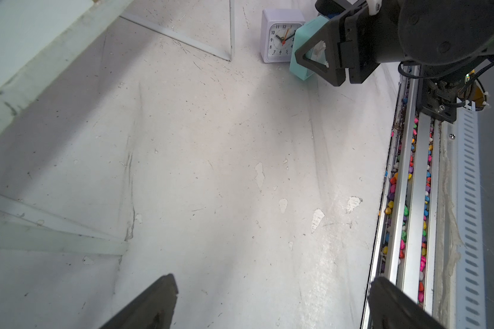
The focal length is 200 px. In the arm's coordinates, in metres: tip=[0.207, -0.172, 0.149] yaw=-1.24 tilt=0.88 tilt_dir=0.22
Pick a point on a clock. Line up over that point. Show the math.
Clock: pixel (283, 21)
Spot straight below the gripper: (258, 275)
Gap right in the picture ≈ 0.021 m
Gap up in the picture ≈ 0.307 m
Picture right, in the arm's axes = (cos(yaw), sin(yaw)) = (cos(-1.24), sin(-1.24)) = (0.325, -0.946)
Picture up, in the arm's axes = (-sin(yaw), cos(yaw)) = (0.946, 0.325)
Move = gap right × picture right + gap up × picture up = 0.021 × (0.325, -0.946) + 0.307 × (0.946, 0.325) = (0.297, 0.080) m
Goal = tip + move = (0.207, -0.172) + (0.297, 0.080) = (0.504, -0.092) m
Length of the move = √(0.297² + 0.080²) = 0.308 m
Lined up before moving (within 0.02 m)? 0.308 ≥ 0.02, so no
